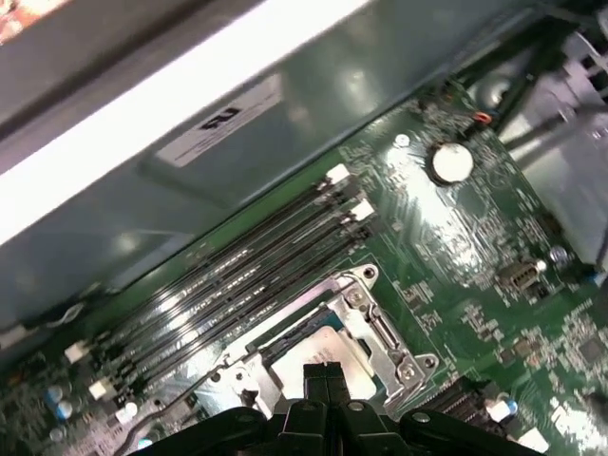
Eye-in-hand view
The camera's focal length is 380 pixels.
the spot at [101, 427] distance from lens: 0.19 metres
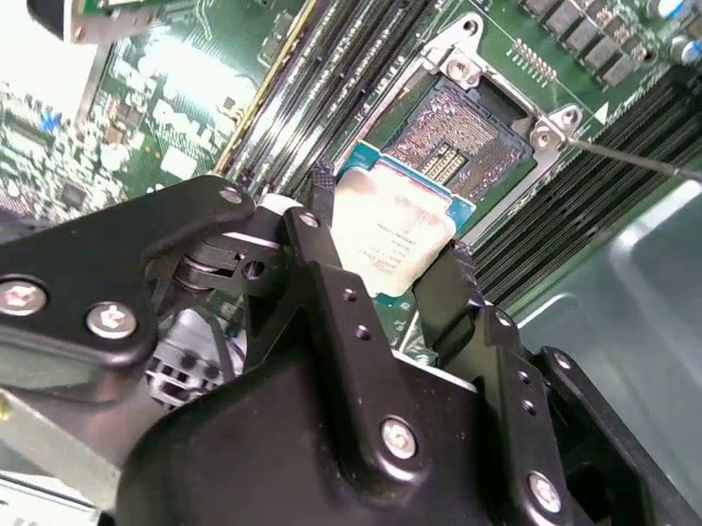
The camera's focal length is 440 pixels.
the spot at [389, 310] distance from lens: 0.24 metres
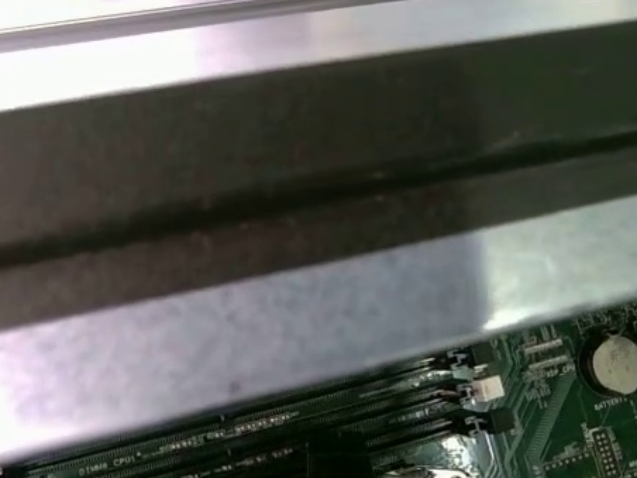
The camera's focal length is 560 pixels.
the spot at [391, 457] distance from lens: 0.18 metres
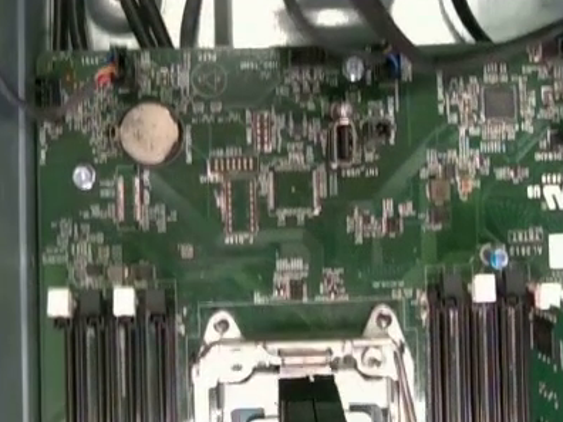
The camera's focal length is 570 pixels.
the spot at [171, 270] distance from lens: 0.20 metres
